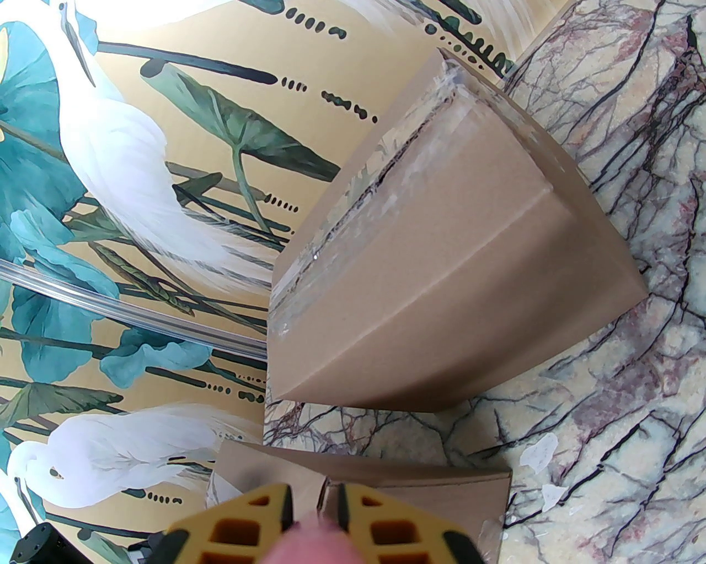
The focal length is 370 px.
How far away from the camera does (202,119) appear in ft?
1.425

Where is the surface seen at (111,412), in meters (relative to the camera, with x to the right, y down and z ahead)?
(-0.438, 0.269, 0.660)

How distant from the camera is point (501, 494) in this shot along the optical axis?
210 mm

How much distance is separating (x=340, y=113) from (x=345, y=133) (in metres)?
0.031

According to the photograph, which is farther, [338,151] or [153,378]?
[153,378]

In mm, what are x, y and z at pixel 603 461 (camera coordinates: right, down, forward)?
(185, 114, 158)

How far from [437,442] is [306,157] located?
388 mm

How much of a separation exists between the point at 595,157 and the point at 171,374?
0.847m

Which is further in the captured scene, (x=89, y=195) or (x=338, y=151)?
(x=89, y=195)

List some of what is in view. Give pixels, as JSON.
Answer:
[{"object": "pink knife", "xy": [315, 544]}]

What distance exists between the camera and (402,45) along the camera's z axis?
351mm

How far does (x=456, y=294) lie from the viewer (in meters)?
0.146

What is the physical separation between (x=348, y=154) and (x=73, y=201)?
1.567 feet

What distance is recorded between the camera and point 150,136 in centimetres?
44.9

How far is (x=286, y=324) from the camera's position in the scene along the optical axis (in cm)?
25.8

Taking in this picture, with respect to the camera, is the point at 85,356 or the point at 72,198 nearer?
the point at 72,198

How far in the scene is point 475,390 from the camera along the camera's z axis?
0.882 feet

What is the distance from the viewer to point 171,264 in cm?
66.7
